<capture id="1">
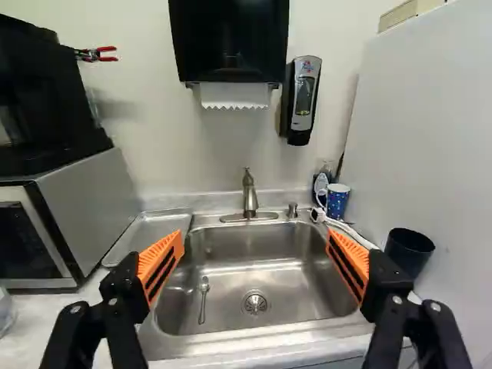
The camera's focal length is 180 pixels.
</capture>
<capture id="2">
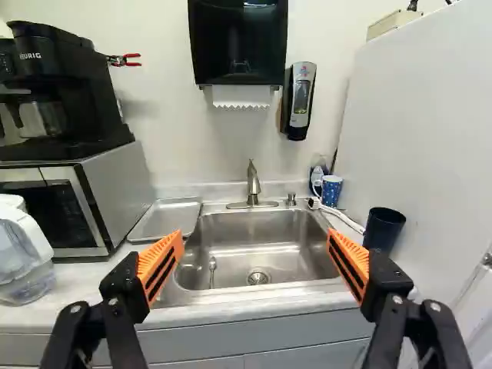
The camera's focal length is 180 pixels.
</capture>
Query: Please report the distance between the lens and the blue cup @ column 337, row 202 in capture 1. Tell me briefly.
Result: Estimated at 750 mm.
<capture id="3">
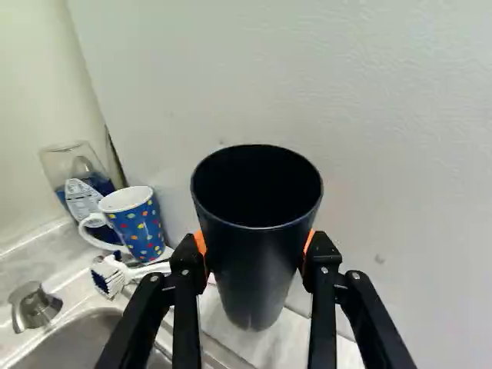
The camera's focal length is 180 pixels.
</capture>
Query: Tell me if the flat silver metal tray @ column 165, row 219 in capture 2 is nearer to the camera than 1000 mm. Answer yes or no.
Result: Yes.
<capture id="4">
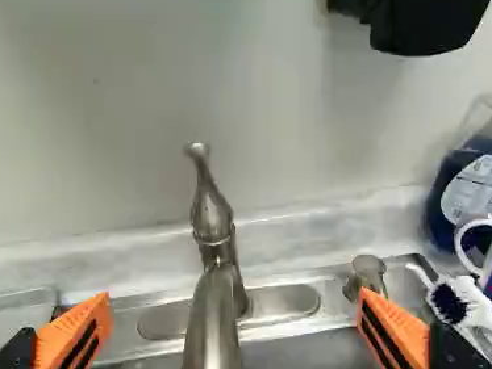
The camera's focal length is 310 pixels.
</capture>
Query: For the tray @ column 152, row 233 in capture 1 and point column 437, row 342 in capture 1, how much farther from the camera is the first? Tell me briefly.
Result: Roughly 647 mm farther from the camera.
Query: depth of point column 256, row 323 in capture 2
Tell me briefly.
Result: It's about 474 mm away.
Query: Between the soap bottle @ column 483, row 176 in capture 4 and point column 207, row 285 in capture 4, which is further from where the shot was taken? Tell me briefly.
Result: The soap bottle @ column 483, row 176 in capture 4 is more distant.
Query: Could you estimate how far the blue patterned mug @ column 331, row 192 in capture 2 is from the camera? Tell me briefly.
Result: Its depth is about 844 mm.
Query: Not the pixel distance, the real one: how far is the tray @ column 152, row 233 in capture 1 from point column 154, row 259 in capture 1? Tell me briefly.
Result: Approximately 691 mm.
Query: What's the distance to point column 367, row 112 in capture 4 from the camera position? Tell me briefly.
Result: Close to 415 mm.
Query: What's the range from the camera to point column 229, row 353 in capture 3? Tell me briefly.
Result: About 250 mm.
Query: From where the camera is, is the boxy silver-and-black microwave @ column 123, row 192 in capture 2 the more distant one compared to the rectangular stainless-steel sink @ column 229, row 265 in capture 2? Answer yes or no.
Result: No.
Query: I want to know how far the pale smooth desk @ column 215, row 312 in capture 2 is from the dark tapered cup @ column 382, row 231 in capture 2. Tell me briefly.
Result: I get 489 mm.
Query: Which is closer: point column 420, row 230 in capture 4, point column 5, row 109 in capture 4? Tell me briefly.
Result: Going with point column 5, row 109 in capture 4.
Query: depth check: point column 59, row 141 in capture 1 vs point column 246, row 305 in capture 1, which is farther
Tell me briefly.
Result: Point column 246, row 305 in capture 1 is the more distant one.
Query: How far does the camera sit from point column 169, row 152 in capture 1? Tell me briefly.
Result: The depth is 771 mm.
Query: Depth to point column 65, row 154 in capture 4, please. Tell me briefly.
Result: It's 380 mm away.
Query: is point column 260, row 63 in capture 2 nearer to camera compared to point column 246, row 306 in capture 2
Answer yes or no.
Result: No.
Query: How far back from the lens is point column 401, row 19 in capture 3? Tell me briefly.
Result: Around 113 mm.
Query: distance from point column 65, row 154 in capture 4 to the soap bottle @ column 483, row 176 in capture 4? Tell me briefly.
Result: roughly 505 mm
